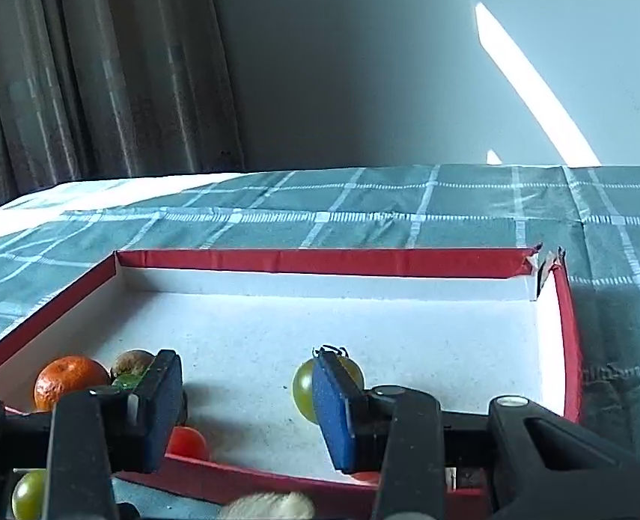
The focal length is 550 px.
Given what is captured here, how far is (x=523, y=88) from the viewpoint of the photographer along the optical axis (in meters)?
1.017

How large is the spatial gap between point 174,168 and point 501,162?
2.513 ft

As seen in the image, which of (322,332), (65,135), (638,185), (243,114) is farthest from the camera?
(243,114)

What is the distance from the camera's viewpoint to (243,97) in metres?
1.391

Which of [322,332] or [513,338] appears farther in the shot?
[322,332]

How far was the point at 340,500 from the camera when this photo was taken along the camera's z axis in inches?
7.55

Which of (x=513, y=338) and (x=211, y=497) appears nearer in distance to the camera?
(x=211, y=497)

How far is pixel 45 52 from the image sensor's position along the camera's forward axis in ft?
3.067

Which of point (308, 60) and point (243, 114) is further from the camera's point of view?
point (243, 114)

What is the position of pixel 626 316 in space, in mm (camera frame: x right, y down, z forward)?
(193, 37, 314)

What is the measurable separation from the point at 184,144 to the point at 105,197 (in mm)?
665

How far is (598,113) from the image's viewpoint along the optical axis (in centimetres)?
95.3

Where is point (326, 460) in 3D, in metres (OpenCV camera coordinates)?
(0.005, 0.093, 0.249)

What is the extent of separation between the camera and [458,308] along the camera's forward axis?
0.346 meters

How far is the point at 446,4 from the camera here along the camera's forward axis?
1028mm

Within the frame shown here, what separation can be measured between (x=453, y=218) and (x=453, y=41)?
2.334 ft

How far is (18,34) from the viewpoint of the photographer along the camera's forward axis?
2.810 feet

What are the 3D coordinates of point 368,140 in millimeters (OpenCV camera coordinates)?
(114, -272, 1263)

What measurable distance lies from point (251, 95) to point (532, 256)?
3.796 ft

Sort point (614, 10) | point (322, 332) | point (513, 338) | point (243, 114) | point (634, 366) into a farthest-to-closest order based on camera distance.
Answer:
point (243, 114)
point (614, 10)
point (322, 332)
point (513, 338)
point (634, 366)

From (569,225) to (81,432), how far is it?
17.54 inches

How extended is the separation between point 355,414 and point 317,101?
4.133ft

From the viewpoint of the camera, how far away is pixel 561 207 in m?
0.485
